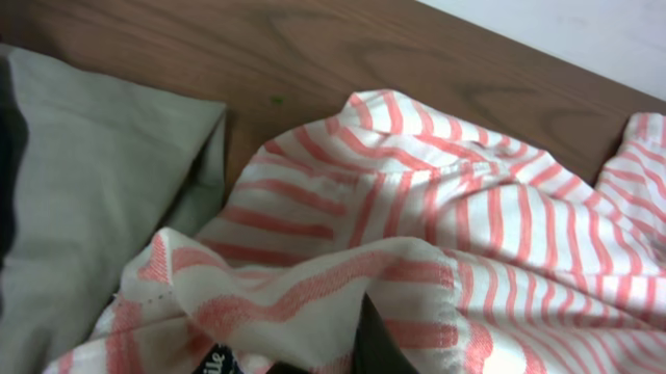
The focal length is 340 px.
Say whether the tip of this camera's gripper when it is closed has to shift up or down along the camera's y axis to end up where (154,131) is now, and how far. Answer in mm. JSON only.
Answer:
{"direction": "up", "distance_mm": 63}

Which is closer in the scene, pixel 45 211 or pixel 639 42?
pixel 45 211

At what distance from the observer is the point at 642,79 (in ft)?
1.329

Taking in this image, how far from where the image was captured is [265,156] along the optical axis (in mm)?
216

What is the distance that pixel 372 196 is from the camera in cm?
22.0

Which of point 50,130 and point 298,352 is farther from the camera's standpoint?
point 50,130

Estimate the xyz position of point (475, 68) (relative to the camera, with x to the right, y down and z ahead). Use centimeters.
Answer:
(14.1, -12.2, 34.2)

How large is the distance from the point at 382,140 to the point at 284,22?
14.7cm

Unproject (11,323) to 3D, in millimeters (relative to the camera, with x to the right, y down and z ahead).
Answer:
(-121, 51, 125)

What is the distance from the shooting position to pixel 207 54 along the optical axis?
25.6 centimetres

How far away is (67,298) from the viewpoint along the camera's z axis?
135 mm

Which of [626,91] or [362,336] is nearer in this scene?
[362,336]

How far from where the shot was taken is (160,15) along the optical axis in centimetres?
25.7

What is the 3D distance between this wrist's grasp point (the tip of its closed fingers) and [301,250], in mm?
101

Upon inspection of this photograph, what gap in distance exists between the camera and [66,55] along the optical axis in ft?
0.729

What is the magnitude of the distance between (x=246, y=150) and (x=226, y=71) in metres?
0.069

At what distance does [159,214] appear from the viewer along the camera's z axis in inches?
6.50

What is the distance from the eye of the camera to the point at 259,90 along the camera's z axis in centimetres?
25.7

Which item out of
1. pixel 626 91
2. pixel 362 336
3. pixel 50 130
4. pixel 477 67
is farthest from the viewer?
pixel 626 91

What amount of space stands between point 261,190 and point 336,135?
0.066 metres

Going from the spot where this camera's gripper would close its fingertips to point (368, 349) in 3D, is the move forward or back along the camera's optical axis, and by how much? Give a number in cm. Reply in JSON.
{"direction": "back", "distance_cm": 3.2}

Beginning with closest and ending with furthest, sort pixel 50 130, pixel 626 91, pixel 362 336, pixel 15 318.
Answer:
pixel 362 336 < pixel 15 318 < pixel 50 130 < pixel 626 91

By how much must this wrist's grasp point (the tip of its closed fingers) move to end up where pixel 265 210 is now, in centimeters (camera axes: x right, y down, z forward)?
(-4.0, -2.0, 10.3)

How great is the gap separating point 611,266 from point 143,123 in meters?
0.306

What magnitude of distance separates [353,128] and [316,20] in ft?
0.440

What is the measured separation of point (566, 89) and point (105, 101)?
1.420 feet

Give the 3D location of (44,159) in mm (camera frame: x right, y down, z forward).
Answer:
(-129, -12, 148)
